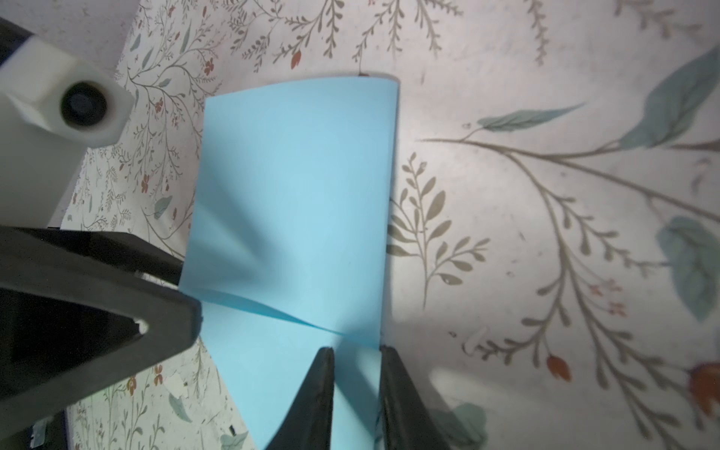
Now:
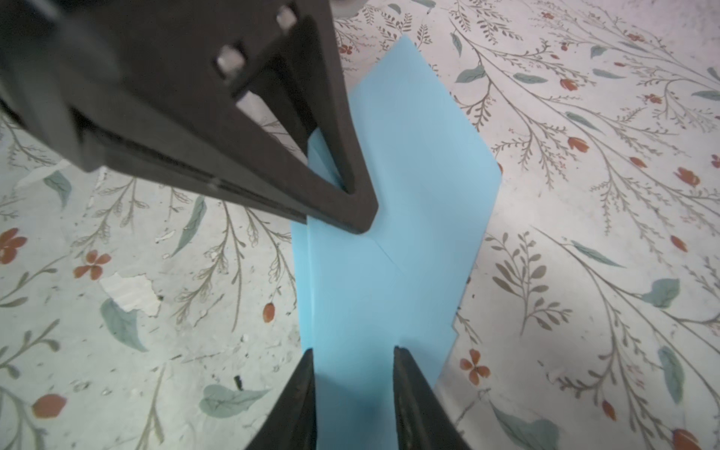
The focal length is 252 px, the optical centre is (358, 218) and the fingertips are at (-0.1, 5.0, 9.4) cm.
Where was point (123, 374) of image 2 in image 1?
[188, 439]
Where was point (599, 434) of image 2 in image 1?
[545, 406]
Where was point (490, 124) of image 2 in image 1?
[346, 19]
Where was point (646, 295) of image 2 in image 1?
[631, 134]
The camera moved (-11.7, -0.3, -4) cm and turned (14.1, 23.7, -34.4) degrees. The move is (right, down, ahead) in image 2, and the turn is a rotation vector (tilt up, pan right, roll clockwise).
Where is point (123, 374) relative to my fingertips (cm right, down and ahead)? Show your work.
In image 1: (188, 439)
Lens distortion: small
Corrected for the turn = (188, 439) rotated by (-14.1, -23.7, 34.4) degrees = (-544, 483)
Parallax in x = -544 - 123 = -667 px
Pixels from centre = -544 - 358 = -902 px
Depth = (focal length * move right - pixels from centre * move ahead) / parallax = (252 * (-11.7) - (-902) * (-4)) / (-667) = (-2948.4 - 3608) / (-667) = -6556.4 / (-667) = 9.8 cm
Right of the camera ~ -9.2 cm
Down from the camera ~ 5.7 cm
Offset = (right, down, depth) - fingertips = (-9.2, 5.7, 9.8) - (-0.1, 5.0, 9.4) = (-9.1, 0.7, 0.4) cm
Between the fingers? no
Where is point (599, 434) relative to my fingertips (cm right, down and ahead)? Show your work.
In image 1: (545, 406)
Lens distortion: small
Corrected for the turn = (545, 406) rotated by (-14.1, -23.7, 34.4) degrees = (282, 552)
Parallax in x = 282 - 599 = -317 px
Pixels from centre = 282 - 358 = -76 px
Depth = (focal length * move right - pixels from centre * move ahead) / parallax = (252 * (-11.7) - (-76) * (-4)) / (-317) = (-2948.4 - 304) / (-317) = -3252.4 / (-317) = 10.3 cm
Right of the camera ~ 9.9 cm
Down from the camera ~ 8.3 cm
Offset = (right, down, depth) - fingertips = (9.9, 8.3, 10.3) - (-0.1, 5.0, 9.4) = (10.0, 3.3, 0.9) cm
Between the fingers? no
